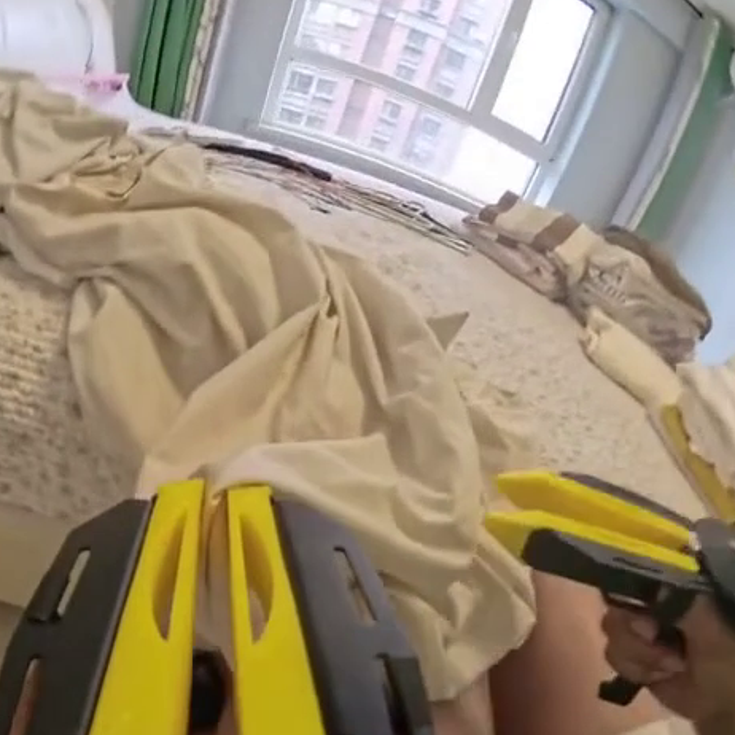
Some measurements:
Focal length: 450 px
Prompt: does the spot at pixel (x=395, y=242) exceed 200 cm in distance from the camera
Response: No

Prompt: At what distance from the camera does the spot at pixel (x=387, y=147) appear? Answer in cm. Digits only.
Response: 282.5

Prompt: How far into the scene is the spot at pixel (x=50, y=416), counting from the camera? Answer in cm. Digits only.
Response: 29.1

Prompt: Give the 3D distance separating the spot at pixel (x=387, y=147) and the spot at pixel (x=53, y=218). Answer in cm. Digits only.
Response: 280.5

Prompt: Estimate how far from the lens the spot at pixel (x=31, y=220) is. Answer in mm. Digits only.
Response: 342

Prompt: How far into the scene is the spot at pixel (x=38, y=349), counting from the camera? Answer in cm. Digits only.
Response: 29.7

